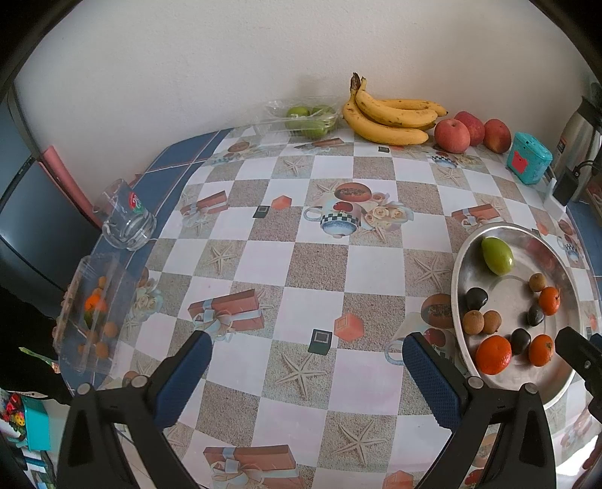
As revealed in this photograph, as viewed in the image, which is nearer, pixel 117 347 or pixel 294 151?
pixel 117 347

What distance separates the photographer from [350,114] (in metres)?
0.368

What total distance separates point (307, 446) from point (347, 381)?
7.7cm

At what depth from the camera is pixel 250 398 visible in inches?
7.92

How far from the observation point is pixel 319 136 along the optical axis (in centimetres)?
40.8

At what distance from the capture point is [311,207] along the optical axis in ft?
1.042

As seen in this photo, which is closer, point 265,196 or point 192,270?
point 192,270

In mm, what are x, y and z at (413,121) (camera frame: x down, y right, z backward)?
(-261, 198, -329)

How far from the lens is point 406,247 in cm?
26.1

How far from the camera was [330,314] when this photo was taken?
236 millimetres

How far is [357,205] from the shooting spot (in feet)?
1.005

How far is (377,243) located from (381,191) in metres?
0.095

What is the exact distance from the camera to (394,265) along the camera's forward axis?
252 mm

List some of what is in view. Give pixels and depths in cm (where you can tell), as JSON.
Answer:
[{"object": "steel plate", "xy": [461, 271], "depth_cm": 20.7}, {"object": "glass mug", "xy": [126, 220]}, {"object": "clear box", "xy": [88, 312]}]

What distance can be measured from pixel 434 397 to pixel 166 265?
0.362m

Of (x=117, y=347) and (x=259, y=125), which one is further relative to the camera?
(x=259, y=125)

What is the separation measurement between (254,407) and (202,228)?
10.51 inches

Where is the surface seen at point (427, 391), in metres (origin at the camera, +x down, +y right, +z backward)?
(0.054, 0.052, -0.077)
